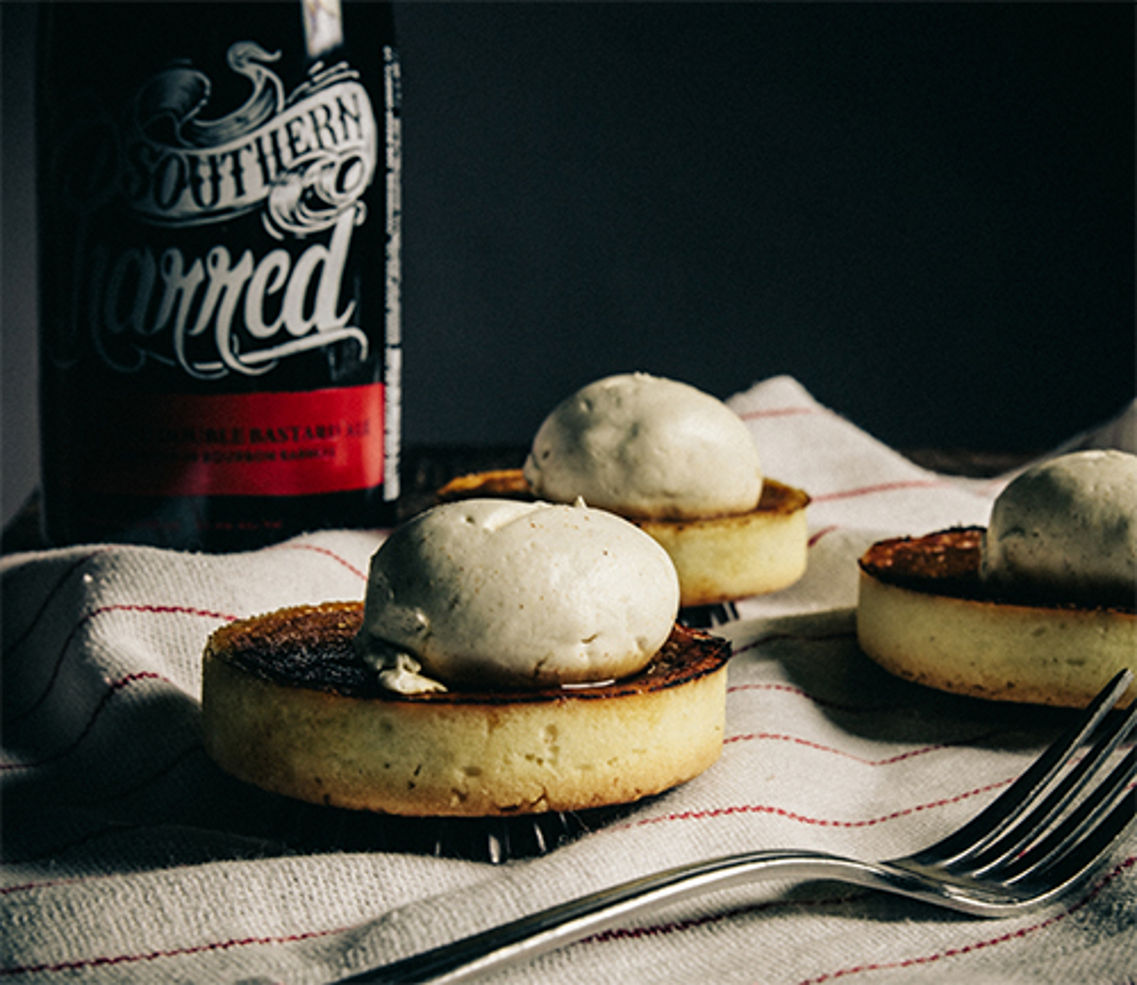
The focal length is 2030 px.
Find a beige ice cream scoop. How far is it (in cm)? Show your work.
Pixel: (646, 451)
Opposite edges: (533, 442), (760, 465)
Size in pixels = √((760 − 533)² + (465 − 442)²) = 228 px
Physical size ≈ 5.0 cm
Depth = focal length × physical size ÷ size in pixels = 2030 × 5.0 ÷ 228 = 44.5 cm
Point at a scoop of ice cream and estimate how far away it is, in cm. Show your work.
Pixel: (515, 597)
Opposite edges: (364, 606), (678, 588)
Size in pixels = √((678 − 364)² + (606 − 588)²) = 315 px
Physical size ≈ 5.1 cm
Depth = focal length × physical size ÷ size in pixels = 2030 × 5.1 ÷ 315 = 32.9 cm
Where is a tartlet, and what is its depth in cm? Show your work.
Pixel: (449, 735)
Opposite edges: (203, 708), (721, 745)
Size in pixels = √((721 − 203)² + (745 − 708)²) = 519 px
Physical size ≈ 8.3 cm
Depth = focal length × physical size ÷ size in pixels = 2030 × 8.3 ÷ 519 = 32.5 cm
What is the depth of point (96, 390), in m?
0.438
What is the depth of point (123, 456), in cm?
43.8
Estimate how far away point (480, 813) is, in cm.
31.9
